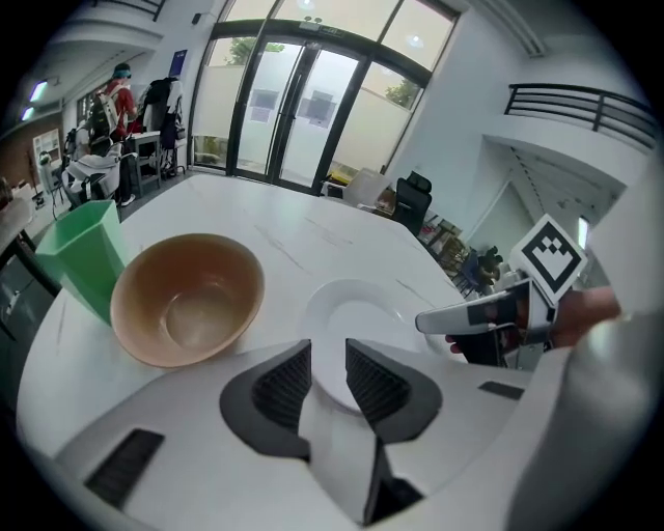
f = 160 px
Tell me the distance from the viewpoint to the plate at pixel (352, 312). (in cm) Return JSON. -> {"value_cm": 18.4}
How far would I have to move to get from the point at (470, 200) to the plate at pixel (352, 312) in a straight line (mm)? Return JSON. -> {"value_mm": 3568}
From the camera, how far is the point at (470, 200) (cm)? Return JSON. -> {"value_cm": 225.2}
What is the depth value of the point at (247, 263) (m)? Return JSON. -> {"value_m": 0.124}
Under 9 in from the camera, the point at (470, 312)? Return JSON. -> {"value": true}
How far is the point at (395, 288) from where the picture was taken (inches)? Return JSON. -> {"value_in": 9.7}
